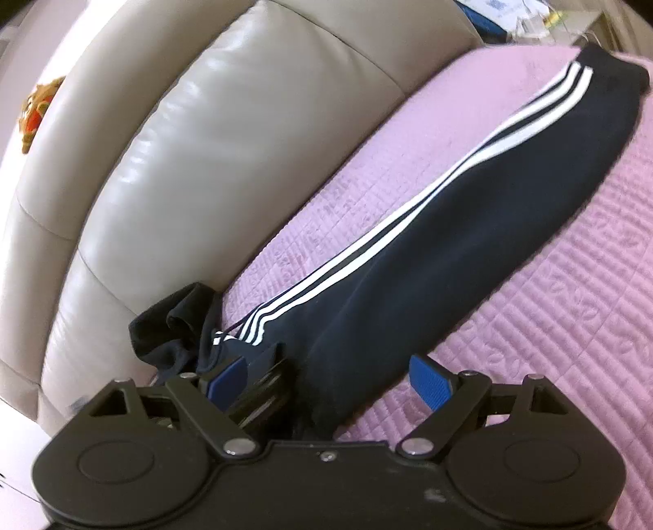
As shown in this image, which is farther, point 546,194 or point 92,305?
point 92,305

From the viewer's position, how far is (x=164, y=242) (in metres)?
0.474

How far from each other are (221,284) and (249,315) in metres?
0.162

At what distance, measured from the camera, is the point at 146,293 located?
0.504m

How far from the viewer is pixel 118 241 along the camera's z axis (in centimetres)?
45.6

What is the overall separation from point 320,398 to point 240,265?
1.155 ft

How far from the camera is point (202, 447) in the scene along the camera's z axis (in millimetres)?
52

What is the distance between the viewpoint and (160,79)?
38.3 cm

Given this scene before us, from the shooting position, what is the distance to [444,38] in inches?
15.97

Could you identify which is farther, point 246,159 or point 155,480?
point 246,159

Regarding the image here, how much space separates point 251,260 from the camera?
1.755 ft

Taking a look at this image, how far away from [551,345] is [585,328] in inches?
1.00

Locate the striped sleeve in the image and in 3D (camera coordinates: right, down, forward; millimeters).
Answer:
(469, 204), at (113, -64, 224)

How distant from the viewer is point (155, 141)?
0.418 meters

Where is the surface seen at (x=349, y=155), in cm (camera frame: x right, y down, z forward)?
(3.0, -21.8, 48.6)

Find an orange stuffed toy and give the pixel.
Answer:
[37,110]

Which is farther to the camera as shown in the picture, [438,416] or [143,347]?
[143,347]

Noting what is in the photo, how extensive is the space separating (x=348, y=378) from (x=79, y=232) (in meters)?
0.603

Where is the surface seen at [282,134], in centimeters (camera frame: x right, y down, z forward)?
(-8.1, -24.0, 44.2)
